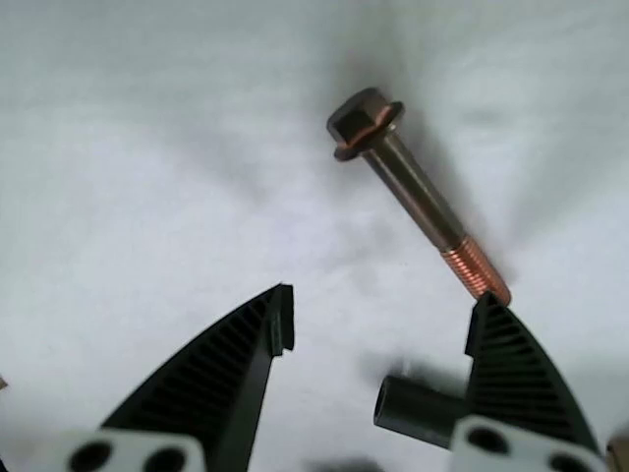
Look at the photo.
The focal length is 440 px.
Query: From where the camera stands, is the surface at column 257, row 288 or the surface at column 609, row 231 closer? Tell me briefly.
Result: The surface at column 609, row 231 is nearer.
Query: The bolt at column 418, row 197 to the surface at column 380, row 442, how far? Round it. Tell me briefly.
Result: It comes to 11 cm.
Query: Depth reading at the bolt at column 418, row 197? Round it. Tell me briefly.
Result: It's about 12 cm away.
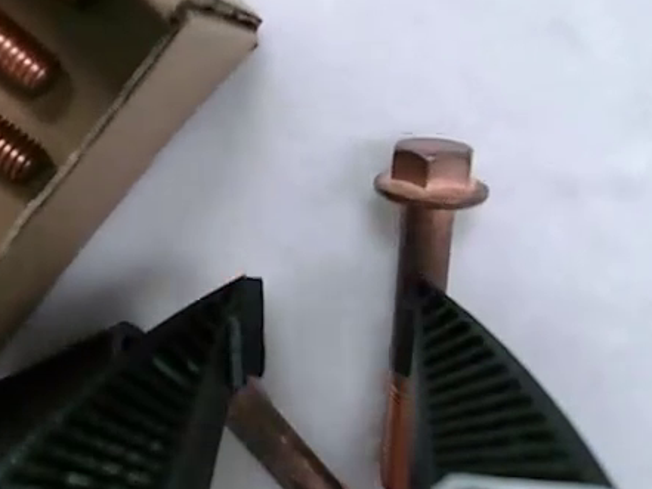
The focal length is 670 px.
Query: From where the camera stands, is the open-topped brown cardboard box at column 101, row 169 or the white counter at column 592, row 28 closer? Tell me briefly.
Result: The open-topped brown cardboard box is nearer.
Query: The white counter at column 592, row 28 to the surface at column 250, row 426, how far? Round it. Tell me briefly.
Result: It comes to 10 cm.
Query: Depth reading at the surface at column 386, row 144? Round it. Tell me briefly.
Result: It's about 13 cm away.
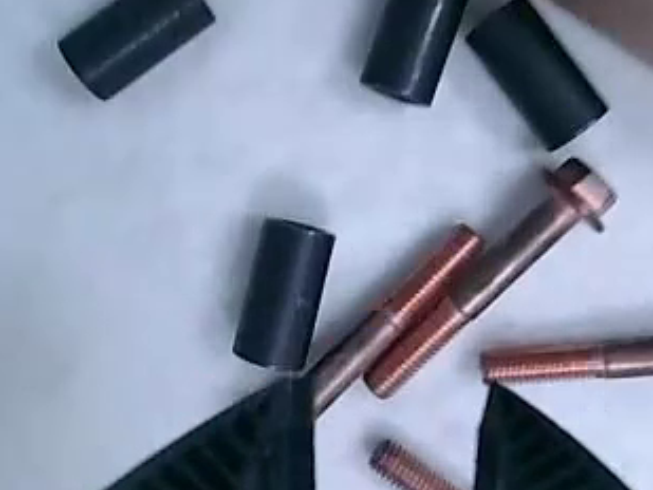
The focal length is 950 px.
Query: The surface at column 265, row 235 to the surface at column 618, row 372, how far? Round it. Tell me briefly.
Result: It comes to 9 cm.
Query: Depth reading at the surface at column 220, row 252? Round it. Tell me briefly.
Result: It's about 24 cm away.
